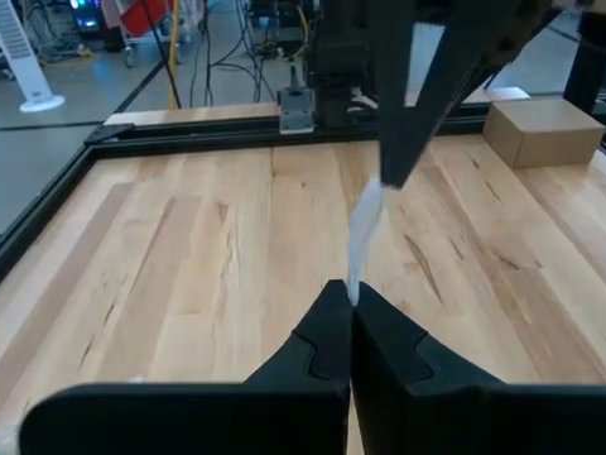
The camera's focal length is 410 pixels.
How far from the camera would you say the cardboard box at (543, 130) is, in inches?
Roughly 20 inches.
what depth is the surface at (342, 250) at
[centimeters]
It's about 42 centimeters away.
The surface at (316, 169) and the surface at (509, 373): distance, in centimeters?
About 34 centimeters.
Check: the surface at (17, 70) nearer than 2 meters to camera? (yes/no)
no
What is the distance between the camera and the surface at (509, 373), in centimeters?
Roughly 30 centimeters from the viewpoint.
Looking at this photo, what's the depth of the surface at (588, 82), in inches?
Approximately 22 inches.
